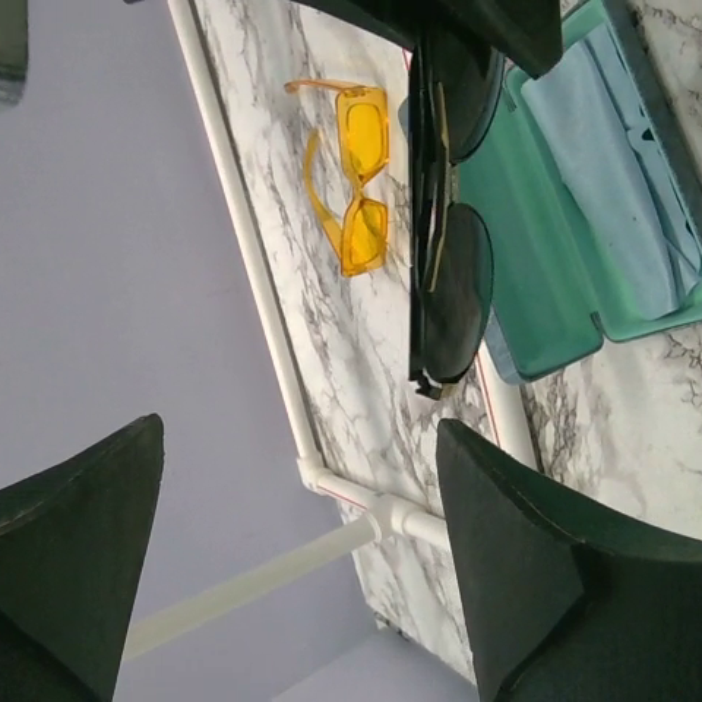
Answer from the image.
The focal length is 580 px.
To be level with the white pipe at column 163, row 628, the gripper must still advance 5.1 centimeters.
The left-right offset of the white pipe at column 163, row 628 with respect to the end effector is 12.9 centimeters to the left.
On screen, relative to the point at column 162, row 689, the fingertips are higher.
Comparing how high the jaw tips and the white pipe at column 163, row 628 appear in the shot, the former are higher.
